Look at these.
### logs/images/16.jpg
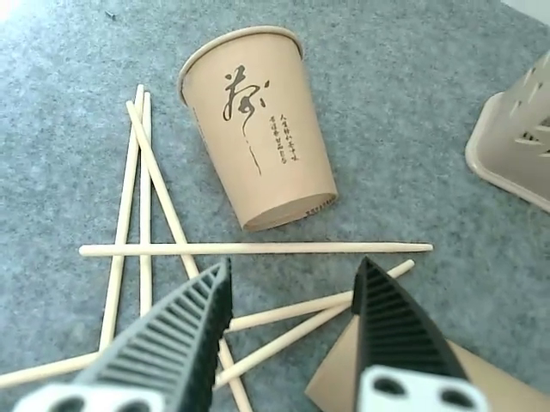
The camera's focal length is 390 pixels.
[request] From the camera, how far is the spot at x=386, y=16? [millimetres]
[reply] About 260 mm
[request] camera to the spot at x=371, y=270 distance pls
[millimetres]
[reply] About 122 mm
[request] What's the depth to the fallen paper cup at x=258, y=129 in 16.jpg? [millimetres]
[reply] About 160 mm
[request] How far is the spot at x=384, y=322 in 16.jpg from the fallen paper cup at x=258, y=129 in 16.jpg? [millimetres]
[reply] About 93 mm
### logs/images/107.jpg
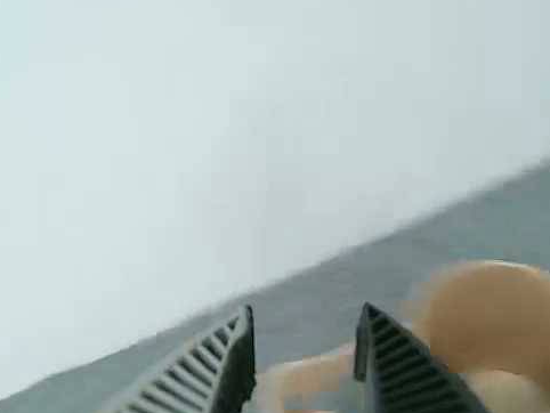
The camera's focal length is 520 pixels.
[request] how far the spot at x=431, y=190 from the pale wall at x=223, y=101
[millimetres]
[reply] About 231 mm
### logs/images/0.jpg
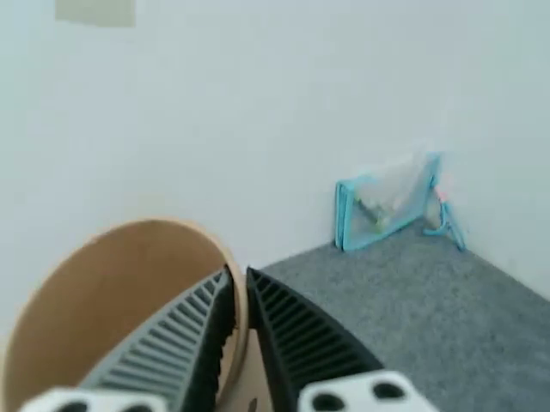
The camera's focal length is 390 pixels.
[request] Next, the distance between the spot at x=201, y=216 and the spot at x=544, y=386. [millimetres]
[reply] About 424 mm
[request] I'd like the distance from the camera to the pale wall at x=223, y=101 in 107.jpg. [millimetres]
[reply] About 416 mm
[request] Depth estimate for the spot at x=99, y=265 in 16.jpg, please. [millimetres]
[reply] About 181 mm
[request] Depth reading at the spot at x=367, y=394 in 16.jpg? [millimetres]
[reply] About 71 mm
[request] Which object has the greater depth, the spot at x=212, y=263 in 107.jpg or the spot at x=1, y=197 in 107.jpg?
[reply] The spot at x=212, y=263 in 107.jpg
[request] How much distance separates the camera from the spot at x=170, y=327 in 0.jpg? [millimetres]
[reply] About 94 mm
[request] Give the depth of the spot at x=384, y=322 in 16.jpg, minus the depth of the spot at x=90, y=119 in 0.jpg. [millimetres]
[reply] -281 mm
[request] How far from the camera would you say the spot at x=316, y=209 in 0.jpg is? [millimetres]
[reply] About 585 mm
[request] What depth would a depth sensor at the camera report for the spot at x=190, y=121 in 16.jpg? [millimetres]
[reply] About 210 mm
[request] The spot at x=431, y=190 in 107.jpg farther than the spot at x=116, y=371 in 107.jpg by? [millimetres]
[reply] About 99 mm
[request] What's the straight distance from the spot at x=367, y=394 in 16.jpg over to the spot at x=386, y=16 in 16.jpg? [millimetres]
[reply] About 255 mm
